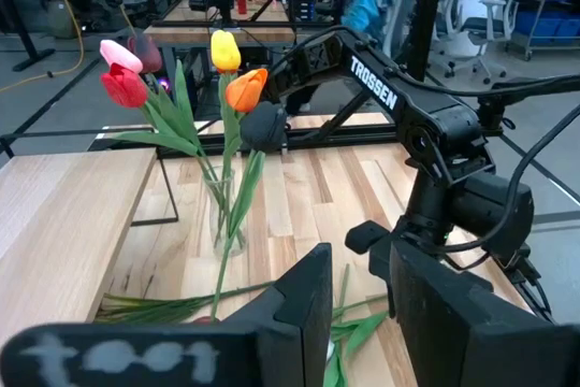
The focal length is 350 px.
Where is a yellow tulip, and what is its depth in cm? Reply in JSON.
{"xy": [225, 47], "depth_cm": 42.3}
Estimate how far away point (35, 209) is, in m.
0.415
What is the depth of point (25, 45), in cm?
362.7
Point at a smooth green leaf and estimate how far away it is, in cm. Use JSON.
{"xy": [363, 332], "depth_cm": 46.1}
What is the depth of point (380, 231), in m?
0.475
